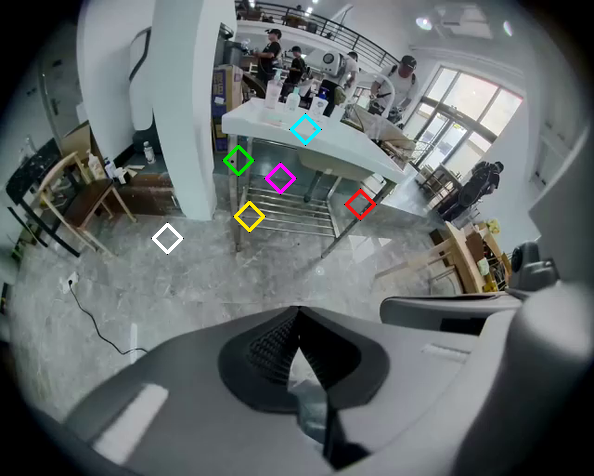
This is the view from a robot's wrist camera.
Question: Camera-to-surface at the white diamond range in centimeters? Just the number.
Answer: 84.6

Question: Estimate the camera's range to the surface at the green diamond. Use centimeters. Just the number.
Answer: 44.5

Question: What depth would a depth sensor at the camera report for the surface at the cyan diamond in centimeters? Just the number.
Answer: 64.8

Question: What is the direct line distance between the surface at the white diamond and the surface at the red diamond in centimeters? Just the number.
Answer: 178.5

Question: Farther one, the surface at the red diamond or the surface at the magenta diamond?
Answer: surface at the red diamond

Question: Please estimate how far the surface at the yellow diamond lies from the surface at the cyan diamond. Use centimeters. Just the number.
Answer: 79.3

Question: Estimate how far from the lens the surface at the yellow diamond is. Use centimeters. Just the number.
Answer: 115.8

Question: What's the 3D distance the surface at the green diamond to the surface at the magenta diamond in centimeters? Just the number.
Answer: 64.2

